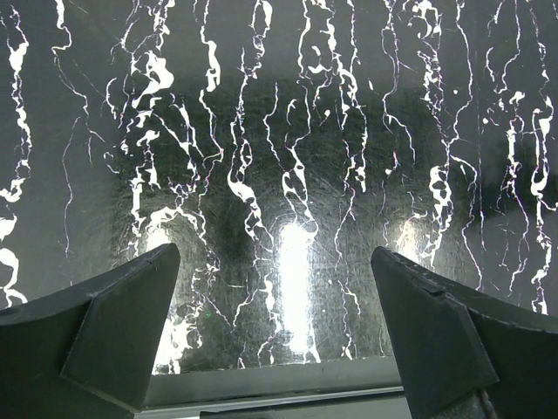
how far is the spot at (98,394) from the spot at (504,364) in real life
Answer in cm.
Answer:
9.3
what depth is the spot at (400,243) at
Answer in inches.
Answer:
14.3
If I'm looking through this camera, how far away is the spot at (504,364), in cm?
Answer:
6.4
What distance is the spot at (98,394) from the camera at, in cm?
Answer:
8.6
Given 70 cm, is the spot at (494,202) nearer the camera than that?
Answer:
yep
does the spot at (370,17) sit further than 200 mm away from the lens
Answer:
yep
